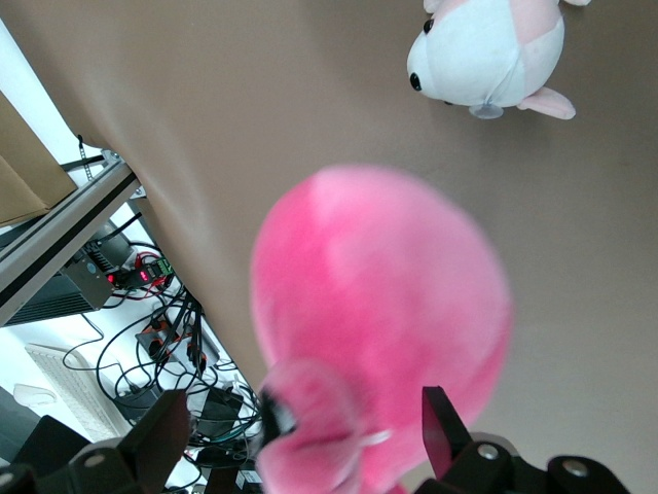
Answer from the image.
depth from camera for point (x=313, y=324)
23.6cm.
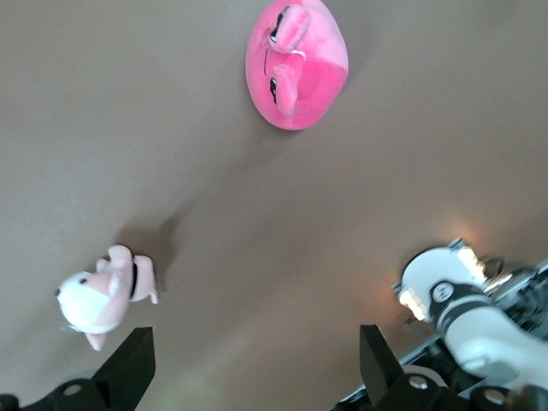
depth from camera for point (x=486, y=350)
54.8cm.
